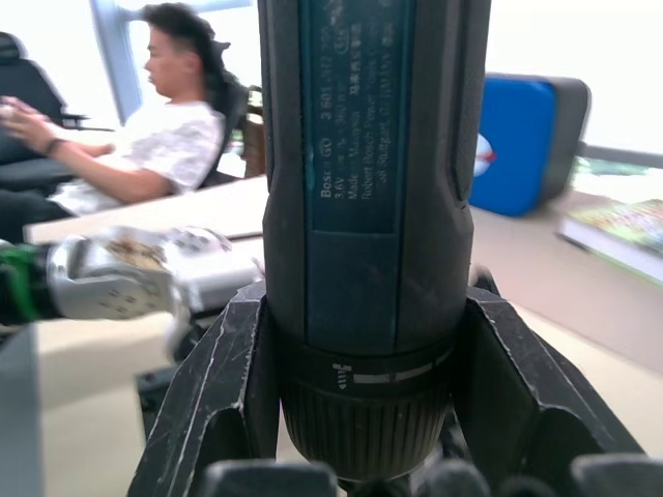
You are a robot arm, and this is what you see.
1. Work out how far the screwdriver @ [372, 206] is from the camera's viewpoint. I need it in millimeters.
61 millimeters
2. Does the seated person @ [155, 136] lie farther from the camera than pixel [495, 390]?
Yes
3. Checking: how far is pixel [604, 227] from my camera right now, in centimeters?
48.4 centimeters
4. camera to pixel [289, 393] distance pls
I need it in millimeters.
81 millimeters
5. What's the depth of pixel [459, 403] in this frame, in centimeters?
8.2 centimeters
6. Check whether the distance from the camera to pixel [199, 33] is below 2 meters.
Yes
